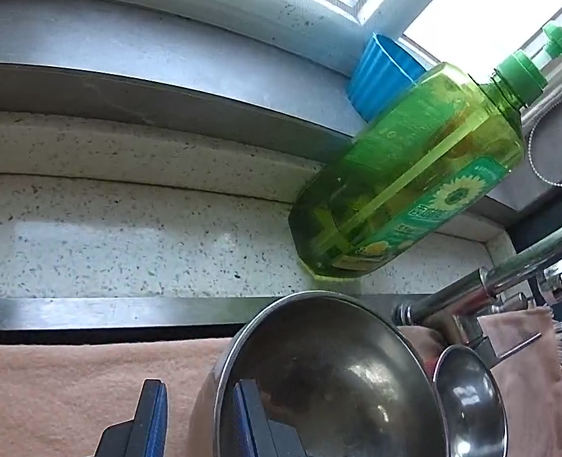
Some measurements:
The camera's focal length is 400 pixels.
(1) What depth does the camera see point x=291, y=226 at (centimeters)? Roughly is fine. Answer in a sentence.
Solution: I'd estimate 36cm.
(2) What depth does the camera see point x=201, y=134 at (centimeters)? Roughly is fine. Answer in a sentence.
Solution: I'd estimate 29cm.
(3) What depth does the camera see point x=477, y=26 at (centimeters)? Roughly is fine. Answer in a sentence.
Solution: I'd estimate 50cm.
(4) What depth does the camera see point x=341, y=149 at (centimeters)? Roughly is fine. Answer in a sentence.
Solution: I'd estimate 35cm.
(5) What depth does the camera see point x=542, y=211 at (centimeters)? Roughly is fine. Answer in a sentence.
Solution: I'd estimate 61cm.
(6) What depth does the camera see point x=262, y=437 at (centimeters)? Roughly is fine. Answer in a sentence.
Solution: I'd estimate 9cm.
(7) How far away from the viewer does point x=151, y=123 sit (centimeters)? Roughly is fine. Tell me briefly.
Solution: Roughly 26cm.
